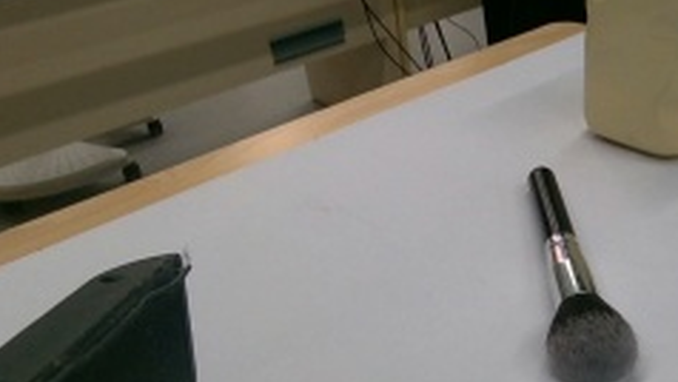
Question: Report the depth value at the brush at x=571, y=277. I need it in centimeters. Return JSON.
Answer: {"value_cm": 26.4}

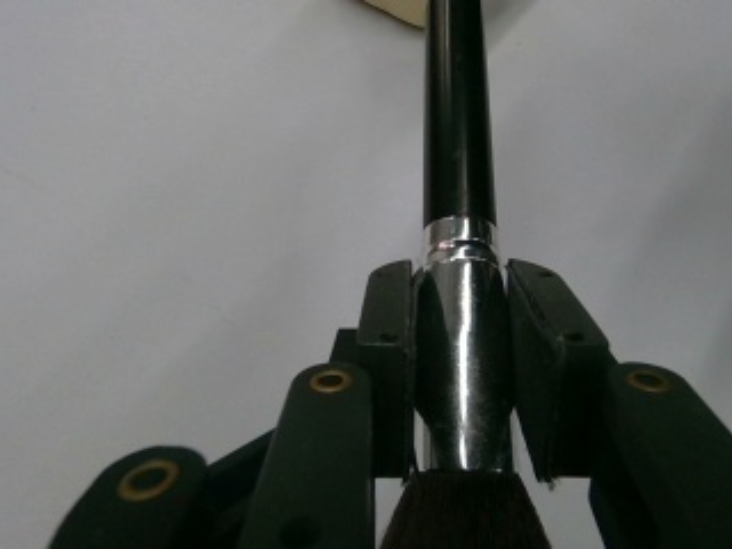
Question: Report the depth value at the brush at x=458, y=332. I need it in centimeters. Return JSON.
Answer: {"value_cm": 8.4}

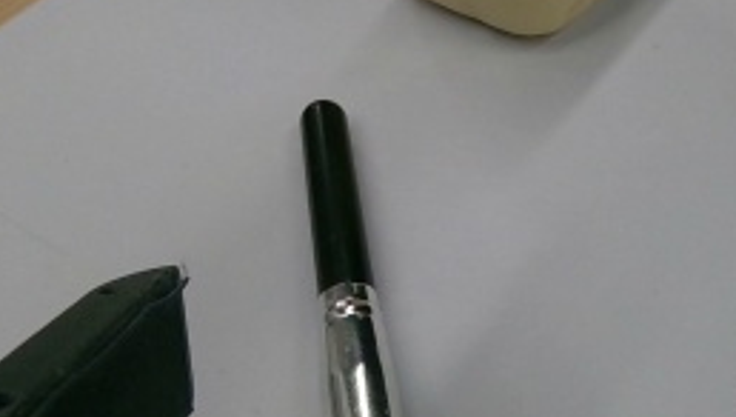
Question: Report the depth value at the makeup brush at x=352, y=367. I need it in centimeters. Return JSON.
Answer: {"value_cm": 15.7}

